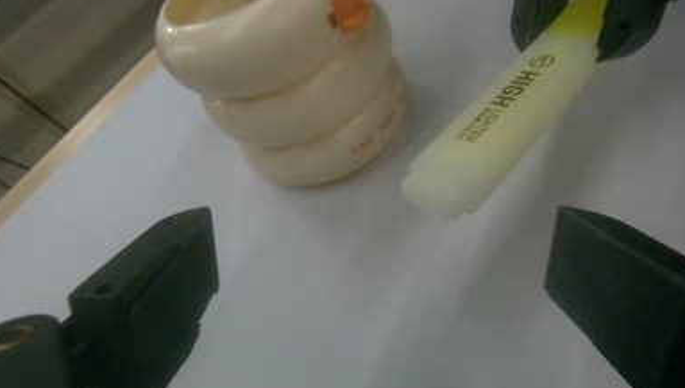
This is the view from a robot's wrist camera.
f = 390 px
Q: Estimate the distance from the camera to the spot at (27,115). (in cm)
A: 119.6 centimetres
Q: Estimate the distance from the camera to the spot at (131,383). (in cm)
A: 6.2 centimetres
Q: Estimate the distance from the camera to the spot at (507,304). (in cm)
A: 14.6 centimetres
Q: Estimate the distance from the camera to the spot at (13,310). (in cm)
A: 24.9 centimetres
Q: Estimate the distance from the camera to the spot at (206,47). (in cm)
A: 14.7 centimetres
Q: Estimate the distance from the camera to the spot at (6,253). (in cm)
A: 29.0 centimetres
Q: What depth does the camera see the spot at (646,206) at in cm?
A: 14.9 centimetres
